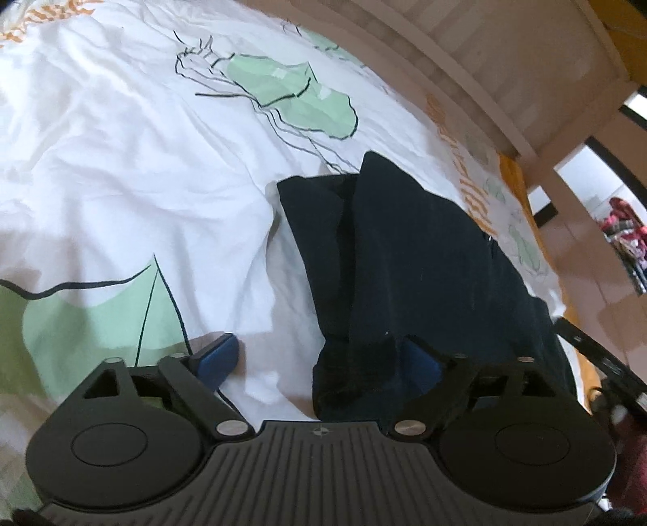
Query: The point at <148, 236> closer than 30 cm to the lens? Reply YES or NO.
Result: YES.
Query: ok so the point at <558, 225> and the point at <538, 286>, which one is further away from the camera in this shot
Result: point at <558, 225>
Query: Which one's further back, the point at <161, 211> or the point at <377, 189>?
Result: point at <377, 189>
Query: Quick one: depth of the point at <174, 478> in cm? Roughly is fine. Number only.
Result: 4
